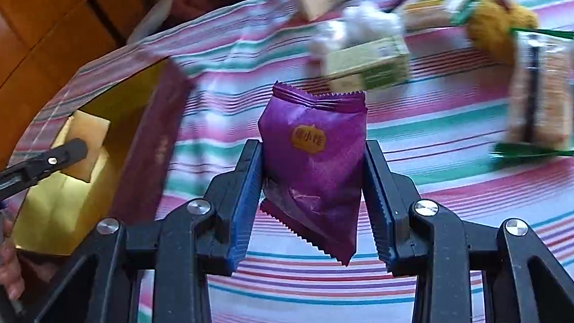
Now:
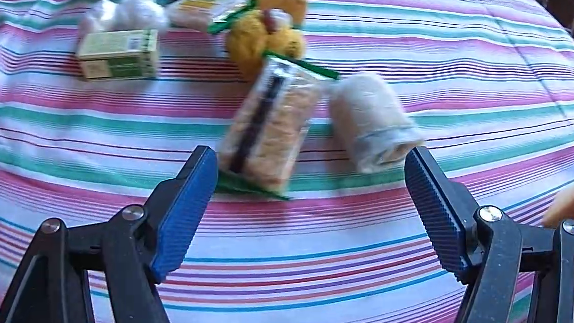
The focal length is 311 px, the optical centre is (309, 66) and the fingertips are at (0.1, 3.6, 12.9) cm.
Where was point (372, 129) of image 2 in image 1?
out of view
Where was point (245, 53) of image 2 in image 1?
[494, 35]
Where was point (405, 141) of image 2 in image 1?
out of view
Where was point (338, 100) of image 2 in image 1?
out of view
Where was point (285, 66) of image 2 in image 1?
[535, 37]
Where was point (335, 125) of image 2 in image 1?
out of view
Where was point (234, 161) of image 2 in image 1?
[524, 131]
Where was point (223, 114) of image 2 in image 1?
[487, 97]
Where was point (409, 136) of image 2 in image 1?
out of view
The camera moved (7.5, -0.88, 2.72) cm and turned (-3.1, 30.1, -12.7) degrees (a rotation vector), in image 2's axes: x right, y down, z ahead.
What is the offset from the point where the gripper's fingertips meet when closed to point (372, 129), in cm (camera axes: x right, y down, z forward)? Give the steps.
Match in image 1: out of view, so can't triangulate
Depth by eye ~ 19.6 cm
Right of the camera = (x - centre x) * depth / focal length = (372 - 309) * 19.6 / 311 = 4.0 cm
Down from the camera = (y - centre y) * depth / focal length = (129 - 66) * 19.6 / 311 = 4.0 cm
From the fingertips = (right, down, depth) - fingertips = (4.0, 4.0, 19.6) - (0.1, 3.6, 12.9) = (3.9, 0.4, 6.7) cm
Would the fingertips close on that exact spot? no
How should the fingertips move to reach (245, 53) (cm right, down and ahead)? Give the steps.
Match in image 1: (494, 35)
Lens distortion: too large to triangulate
Depth by eye ~ 24.2 cm
Right of the camera = (x - centre x) * depth / focal length = (245 - 309) * 24.2 / 311 = -5.0 cm
Down from the camera = (y - centre y) * depth / focal length = (53 - 66) * 24.2 / 311 = -1.0 cm
From the fingertips = (right, down, depth) - fingertips = (-5.0, -1.0, 24.2) - (0.1, 3.6, 12.9) = (-5.1, -4.6, 11.3) cm
Would the fingertips close on that exact spot? no
